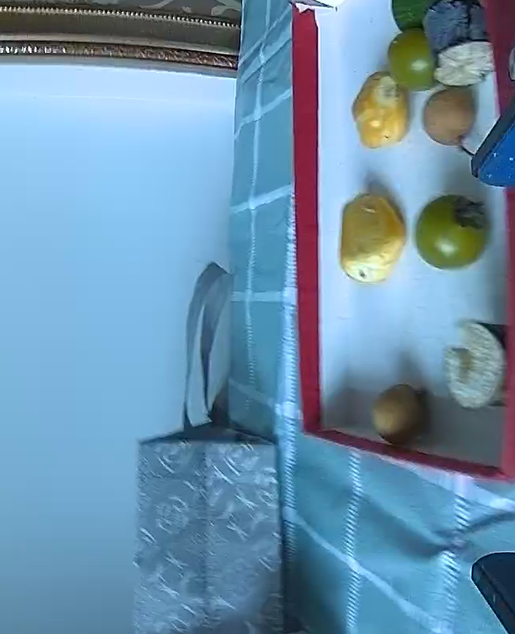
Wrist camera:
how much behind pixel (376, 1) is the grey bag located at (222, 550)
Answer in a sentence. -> My estimate is 4.9 inches.
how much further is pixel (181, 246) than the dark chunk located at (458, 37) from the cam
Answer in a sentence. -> That's about 21.1 inches.
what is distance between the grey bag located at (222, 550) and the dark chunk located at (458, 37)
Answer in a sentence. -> It comes to 16.4 inches.
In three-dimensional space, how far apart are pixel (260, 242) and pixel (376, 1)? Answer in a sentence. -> The distance is about 9.9 inches.
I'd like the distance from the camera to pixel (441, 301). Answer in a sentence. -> Its depth is about 11.4 inches.
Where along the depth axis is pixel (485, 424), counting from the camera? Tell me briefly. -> Depth: 10.0 inches.
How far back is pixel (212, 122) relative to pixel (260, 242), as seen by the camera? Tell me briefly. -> Something like 9.2 inches.
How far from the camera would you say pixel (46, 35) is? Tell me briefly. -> 24.0 inches or so.
